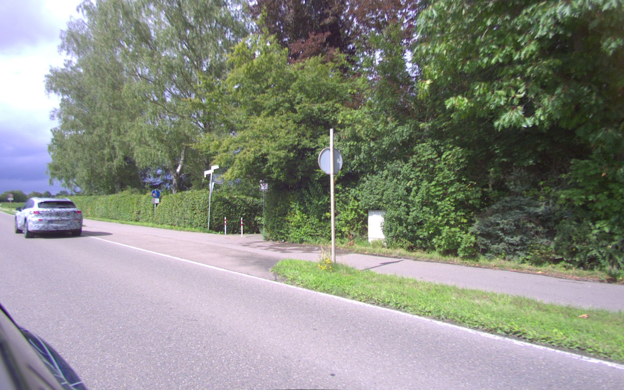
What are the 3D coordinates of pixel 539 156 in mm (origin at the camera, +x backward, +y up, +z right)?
(-8479, 958, 6058)

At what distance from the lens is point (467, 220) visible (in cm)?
925

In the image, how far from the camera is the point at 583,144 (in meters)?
8.57

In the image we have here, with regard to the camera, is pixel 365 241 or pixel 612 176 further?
pixel 365 241

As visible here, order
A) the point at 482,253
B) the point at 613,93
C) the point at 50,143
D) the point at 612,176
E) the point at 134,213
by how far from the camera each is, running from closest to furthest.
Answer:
the point at 613,93 < the point at 612,176 < the point at 482,253 < the point at 134,213 < the point at 50,143

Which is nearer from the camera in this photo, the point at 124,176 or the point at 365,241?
the point at 365,241

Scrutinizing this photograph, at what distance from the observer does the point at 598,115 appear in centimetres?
698

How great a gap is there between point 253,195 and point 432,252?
14501 millimetres

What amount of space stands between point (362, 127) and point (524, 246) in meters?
5.56

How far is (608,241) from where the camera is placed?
7.21 metres

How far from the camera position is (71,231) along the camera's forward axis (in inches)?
479

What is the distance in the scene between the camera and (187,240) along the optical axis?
1397cm

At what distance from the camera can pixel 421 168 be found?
32.9 feet

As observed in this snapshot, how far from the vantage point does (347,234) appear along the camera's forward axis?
1191cm

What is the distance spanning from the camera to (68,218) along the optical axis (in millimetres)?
12124

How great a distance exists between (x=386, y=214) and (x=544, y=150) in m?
4.72

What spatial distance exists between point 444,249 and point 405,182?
2250 millimetres

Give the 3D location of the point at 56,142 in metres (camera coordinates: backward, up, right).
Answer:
(-38.26, 5.87, -29.55)

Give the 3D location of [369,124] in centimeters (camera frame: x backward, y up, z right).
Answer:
(-997, 208, 190)

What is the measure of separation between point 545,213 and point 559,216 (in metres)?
0.30

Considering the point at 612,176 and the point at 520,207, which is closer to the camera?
the point at 612,176

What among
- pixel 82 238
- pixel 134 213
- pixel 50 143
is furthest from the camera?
pixel 50 143

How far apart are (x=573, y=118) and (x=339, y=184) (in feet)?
23.1
